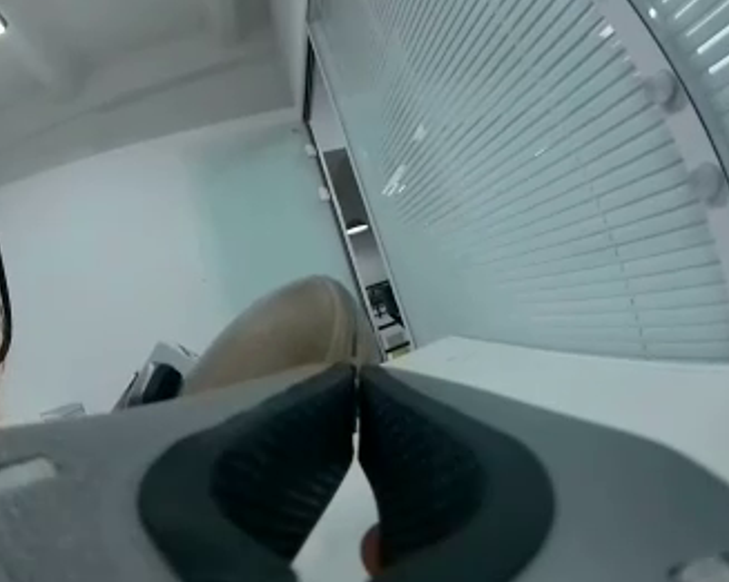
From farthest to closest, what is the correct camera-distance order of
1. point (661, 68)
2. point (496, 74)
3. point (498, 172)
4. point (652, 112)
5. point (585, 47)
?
point (498, 172) → point (496, 74) → point (585, 47) → point (652, 112) → point (661, 68)

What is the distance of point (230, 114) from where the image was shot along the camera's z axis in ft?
7.158

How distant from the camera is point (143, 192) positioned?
204.7 centimetres

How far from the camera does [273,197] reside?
7.113 ft

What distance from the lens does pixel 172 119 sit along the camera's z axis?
2.120 meters

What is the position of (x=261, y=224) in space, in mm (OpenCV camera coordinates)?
(-686, -426, 2155)

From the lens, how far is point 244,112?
219.4 centimetres

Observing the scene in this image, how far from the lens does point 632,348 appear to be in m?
0.407

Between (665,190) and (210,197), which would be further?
(210,197)

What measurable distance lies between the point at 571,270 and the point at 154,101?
293.7cm

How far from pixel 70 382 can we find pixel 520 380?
9.426 ft

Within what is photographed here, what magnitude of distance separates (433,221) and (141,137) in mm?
2437

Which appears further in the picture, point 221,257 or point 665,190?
point 221,257

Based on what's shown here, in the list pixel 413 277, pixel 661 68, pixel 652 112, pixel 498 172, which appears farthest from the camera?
pixel 413 277

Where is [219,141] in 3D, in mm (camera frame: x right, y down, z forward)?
(-1062, -1034, 2132)

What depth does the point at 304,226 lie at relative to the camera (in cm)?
219.3

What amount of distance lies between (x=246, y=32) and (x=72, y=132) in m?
1.727

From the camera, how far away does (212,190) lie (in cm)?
211.3

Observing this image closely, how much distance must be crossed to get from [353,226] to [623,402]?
79.91 inches

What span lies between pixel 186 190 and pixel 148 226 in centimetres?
36.4

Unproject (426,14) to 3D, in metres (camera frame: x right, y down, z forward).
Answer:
(0.136, -0.560, 0.533)

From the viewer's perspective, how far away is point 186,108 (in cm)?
213.8

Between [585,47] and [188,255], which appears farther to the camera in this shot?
[188,255]
